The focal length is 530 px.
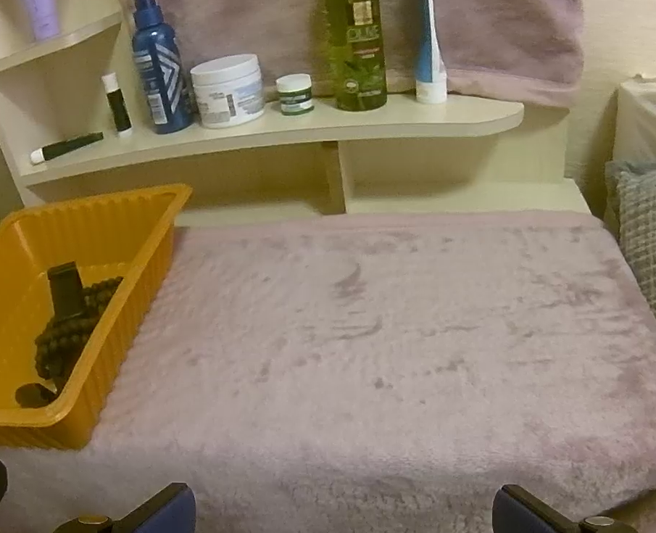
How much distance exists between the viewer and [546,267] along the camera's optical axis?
0.412 meters

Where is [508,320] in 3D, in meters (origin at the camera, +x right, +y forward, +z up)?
(0.128, 0.367, -0.036)

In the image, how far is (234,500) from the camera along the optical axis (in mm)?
314

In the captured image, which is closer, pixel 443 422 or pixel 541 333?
pixel 443 422

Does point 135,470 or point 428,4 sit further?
point 428,4

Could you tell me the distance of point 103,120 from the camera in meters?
0.567

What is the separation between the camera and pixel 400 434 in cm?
30.0

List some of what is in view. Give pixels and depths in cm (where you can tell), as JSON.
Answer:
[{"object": "dark bead necklace", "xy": [71, 325]}, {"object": "black strap", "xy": [65, 288], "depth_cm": 37.7}, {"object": "table", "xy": [383, 354], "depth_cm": 35.6}]

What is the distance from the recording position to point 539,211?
1.588 feet

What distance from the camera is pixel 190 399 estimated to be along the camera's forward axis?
13.49 inches

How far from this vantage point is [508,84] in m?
0.471

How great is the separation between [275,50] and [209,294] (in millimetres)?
244

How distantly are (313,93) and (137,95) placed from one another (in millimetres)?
193

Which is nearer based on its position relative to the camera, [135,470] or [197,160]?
[135,470]

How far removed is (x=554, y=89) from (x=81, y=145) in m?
0.483

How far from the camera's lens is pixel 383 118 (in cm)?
45.9

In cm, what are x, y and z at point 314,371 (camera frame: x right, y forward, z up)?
(-0.9, 35.1, -6.9)

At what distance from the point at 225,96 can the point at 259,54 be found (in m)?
0.064
